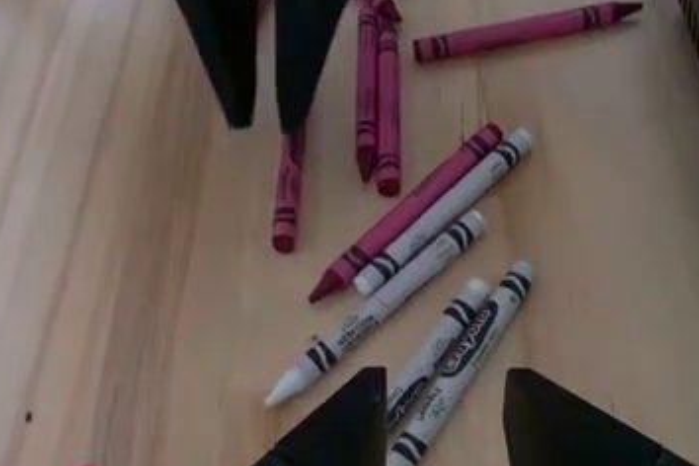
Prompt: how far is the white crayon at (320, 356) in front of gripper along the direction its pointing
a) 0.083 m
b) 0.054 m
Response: a)

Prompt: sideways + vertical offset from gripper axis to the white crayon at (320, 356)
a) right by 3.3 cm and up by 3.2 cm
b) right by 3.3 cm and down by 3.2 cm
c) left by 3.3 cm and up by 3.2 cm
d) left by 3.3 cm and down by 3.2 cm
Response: d)

